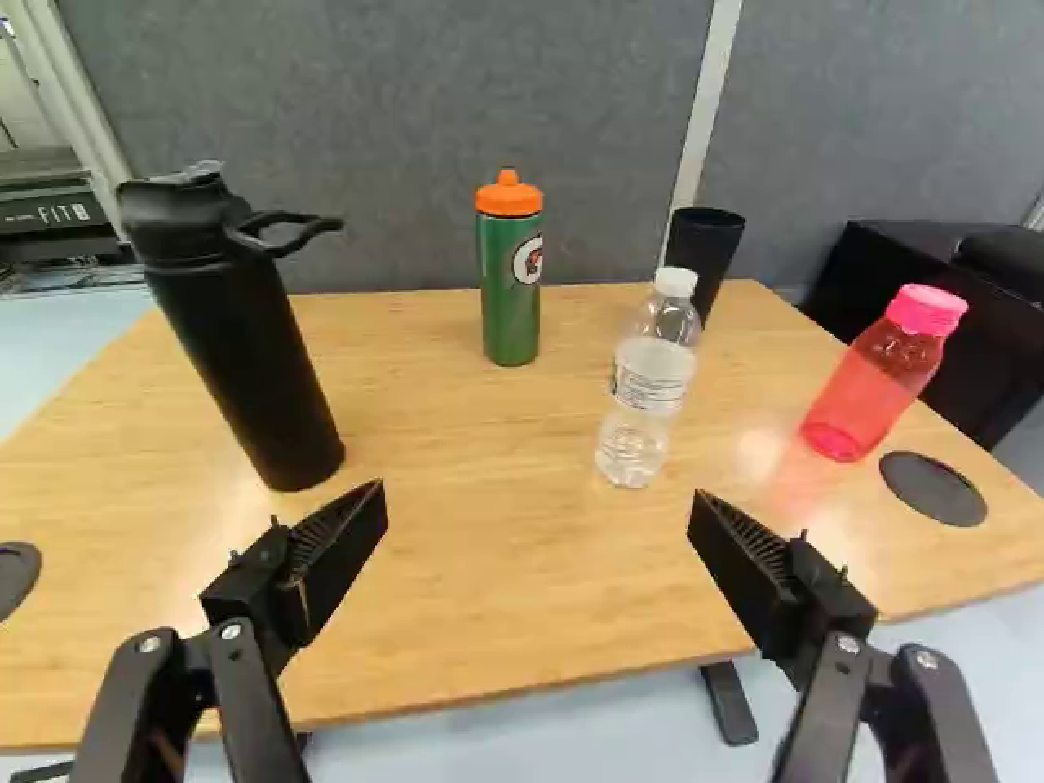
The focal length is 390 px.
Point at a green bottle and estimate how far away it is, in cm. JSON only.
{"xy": [509, 204], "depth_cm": 39.6}
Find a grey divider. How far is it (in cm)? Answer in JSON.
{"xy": [367, 113], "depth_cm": 54.7}
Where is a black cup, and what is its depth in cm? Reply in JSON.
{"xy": [705, 235], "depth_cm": 46.7}
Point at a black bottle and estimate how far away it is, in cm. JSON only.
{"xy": [212, 276], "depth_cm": 23.3}
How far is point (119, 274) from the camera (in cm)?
232.2
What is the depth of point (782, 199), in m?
0.717
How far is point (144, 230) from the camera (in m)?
0.213
